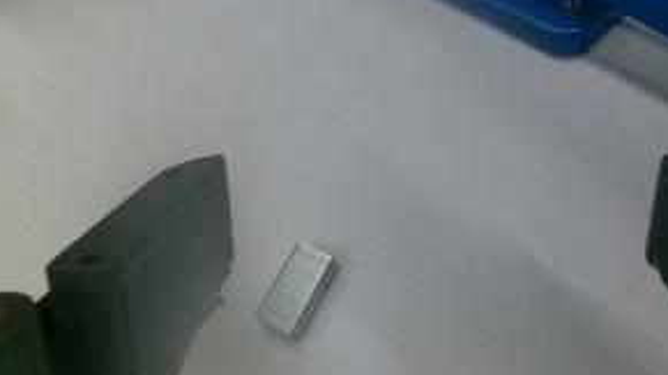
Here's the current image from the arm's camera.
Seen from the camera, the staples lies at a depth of 141 mm.
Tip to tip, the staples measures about 25 mm.
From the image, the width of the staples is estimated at 14 mm.
